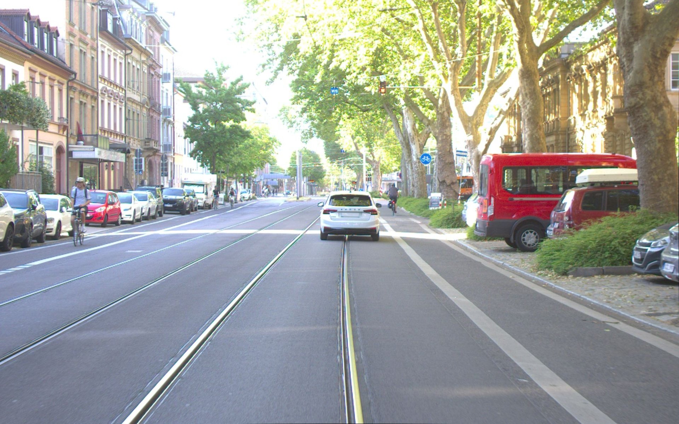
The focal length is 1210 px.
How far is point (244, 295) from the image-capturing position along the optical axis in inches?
670

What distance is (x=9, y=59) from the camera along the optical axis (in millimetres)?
56610

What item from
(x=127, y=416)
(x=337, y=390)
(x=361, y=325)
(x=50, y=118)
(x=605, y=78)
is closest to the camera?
(x=127, y=416)

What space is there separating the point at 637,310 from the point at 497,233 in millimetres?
14012

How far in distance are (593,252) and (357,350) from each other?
11572mm

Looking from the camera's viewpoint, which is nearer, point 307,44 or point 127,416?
point 127,416

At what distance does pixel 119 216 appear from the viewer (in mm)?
51182

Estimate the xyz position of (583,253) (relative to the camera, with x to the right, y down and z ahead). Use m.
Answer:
(4.54, 0.84, 22.30)

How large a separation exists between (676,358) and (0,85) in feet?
157

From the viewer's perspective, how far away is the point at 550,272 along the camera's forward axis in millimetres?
23277

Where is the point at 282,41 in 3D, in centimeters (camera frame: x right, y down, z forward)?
(-300, -911, 6670)

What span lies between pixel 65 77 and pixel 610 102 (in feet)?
108

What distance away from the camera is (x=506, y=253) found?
30.1 m

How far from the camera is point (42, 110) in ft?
185

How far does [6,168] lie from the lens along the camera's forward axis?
50.1m

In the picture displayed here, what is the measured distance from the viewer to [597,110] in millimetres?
78945

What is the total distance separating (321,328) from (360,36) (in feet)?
145

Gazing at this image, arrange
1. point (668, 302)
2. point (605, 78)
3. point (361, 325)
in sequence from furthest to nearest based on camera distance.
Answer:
1. point (605, 78)
2. point (668, 302)
3. point (361, 325)

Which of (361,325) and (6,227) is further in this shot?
(6,227)

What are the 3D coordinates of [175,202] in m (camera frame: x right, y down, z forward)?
(-10.23, -0.32, 76.78)

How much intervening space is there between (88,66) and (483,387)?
227 feet

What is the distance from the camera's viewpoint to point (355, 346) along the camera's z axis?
469 inches

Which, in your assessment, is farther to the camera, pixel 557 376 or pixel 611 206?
pixel 611 206
